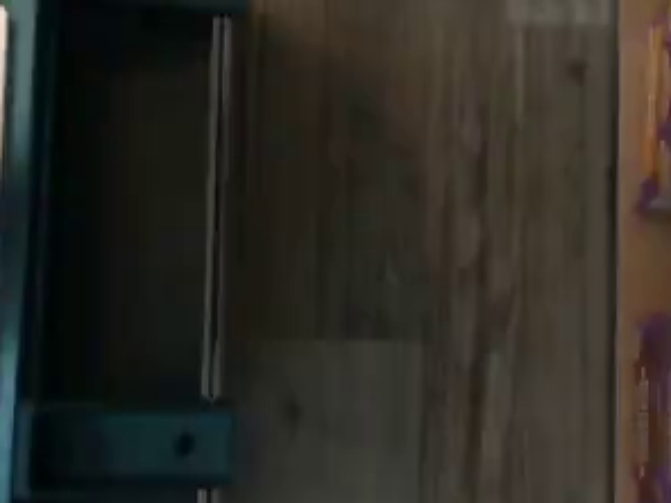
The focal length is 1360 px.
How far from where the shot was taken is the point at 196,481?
67.8 centimetres

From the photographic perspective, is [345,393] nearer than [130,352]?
No

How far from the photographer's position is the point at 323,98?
41.50 inches

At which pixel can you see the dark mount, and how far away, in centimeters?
(26, 205), 65.3 centimeters

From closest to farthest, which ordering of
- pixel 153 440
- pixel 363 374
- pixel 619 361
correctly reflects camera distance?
1. pixel 153 440
2. pixel 619 361
3. pixel 363 374

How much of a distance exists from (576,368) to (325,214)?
22.4 cm

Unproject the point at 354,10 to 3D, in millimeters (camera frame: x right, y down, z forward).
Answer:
(14, -187, 1060)

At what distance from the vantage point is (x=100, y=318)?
707 mm

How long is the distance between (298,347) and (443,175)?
17.0cm

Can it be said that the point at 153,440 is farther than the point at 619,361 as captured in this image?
No

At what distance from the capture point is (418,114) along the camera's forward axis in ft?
3.45

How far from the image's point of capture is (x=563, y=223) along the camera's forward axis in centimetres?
103.8

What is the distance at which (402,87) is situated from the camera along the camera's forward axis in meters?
1.05

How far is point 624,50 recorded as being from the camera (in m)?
0.99

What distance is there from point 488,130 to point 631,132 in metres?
0.13

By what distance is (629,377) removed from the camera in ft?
3.11

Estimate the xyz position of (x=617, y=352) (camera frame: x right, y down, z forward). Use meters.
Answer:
(0.199, 0.072, 0.957)

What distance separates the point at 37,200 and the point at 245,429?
1.325 feet
